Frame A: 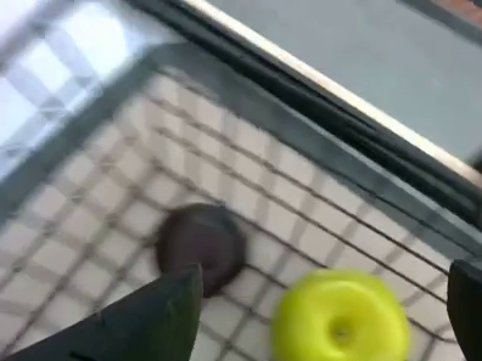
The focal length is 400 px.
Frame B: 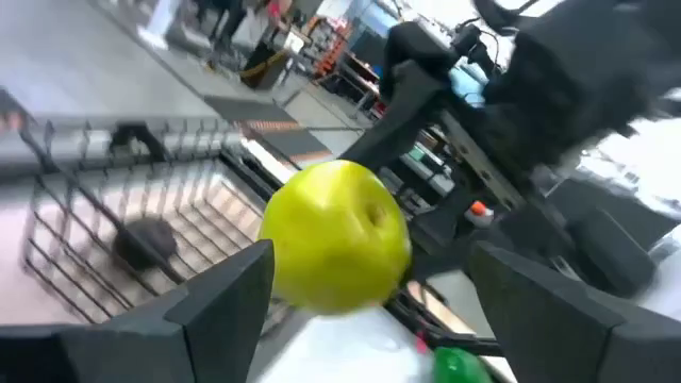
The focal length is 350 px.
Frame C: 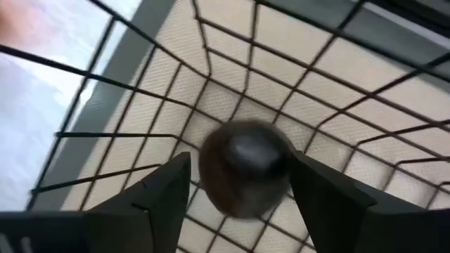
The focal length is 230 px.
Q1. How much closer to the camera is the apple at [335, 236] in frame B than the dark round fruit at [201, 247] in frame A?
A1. 71 mm

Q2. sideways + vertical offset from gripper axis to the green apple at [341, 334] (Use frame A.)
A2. Right by 12 mm, then down by 70 mm

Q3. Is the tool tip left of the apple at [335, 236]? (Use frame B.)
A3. Nope

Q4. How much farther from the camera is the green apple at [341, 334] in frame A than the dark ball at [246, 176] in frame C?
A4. 88 mm

